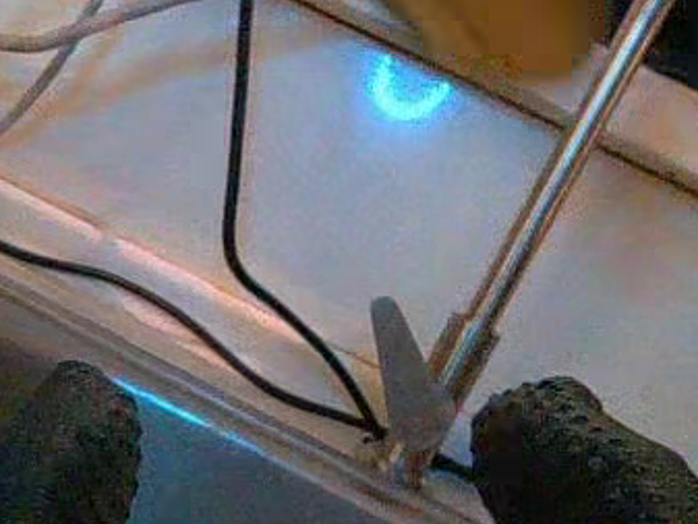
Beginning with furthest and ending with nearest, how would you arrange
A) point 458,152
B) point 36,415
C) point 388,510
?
point 458,152 → point 388,510 → point 36,415

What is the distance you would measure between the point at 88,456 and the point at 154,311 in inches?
15.24

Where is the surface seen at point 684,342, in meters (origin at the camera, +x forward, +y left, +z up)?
(0.459, -0.176, -0.044)

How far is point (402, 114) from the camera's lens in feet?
1.495

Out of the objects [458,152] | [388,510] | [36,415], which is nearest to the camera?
[36,415]

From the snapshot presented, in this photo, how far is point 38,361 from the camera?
361mm

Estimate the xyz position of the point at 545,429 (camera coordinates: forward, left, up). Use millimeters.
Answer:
(93, -21, -19)

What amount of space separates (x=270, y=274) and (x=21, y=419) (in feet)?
1.251

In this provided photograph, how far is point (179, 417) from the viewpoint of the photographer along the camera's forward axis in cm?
37.3

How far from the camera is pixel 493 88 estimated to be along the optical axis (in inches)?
17.74

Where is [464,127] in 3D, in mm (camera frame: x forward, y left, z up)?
(455, -59, 69)

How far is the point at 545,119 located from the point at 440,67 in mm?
61

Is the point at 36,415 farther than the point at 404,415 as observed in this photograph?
No

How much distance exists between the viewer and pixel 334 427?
0.444 m

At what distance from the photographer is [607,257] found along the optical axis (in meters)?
0.457

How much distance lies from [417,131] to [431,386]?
0.144 metres

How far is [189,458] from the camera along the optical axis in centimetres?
37.2

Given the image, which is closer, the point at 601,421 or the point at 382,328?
the point at 601,421

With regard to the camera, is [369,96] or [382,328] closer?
[382,328]

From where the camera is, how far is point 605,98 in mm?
399

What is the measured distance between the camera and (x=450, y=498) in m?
0.431

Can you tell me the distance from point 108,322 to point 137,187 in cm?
8.1

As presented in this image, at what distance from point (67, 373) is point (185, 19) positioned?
1.252 ft
